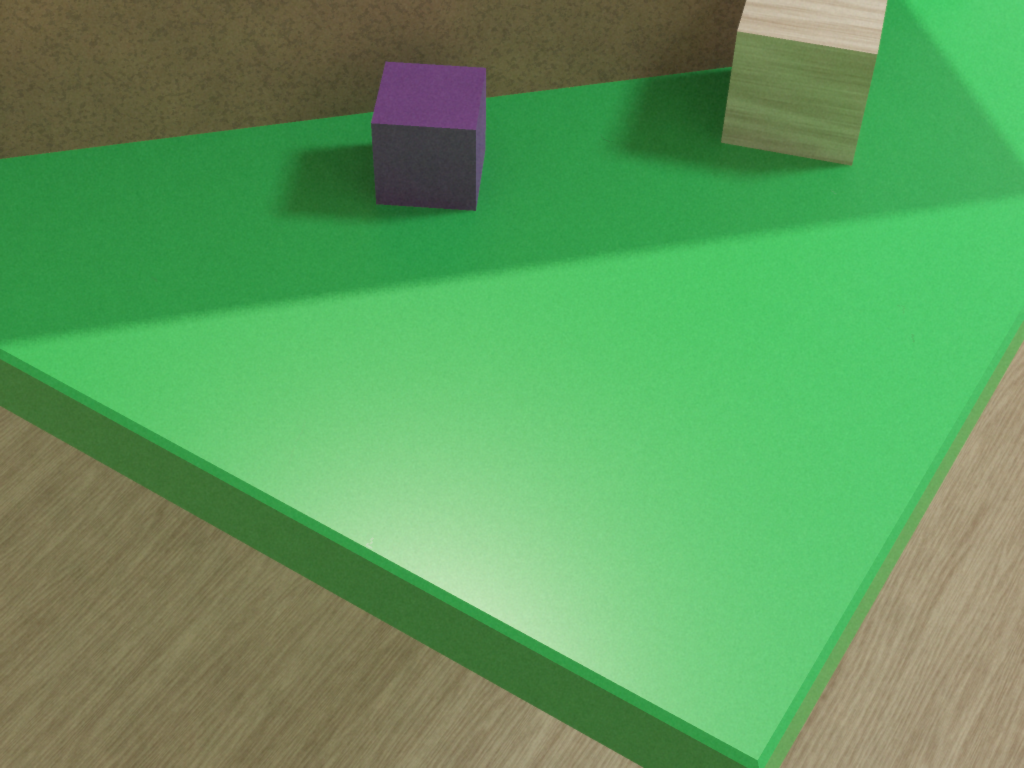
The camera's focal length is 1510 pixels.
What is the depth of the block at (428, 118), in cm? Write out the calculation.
Real span ≈ 4.6 cm
Endpoints: (424, 206), (432, 65)
Span in the image = √((432 - 424)² + (206 - 65)²) = 141 px
Distance from the camera = focal length × real span / span in the image = 1510 × 4.6 / 141 = 49.3 cm
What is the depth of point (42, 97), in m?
0.500
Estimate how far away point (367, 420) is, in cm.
43.5
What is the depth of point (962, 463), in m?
1.315
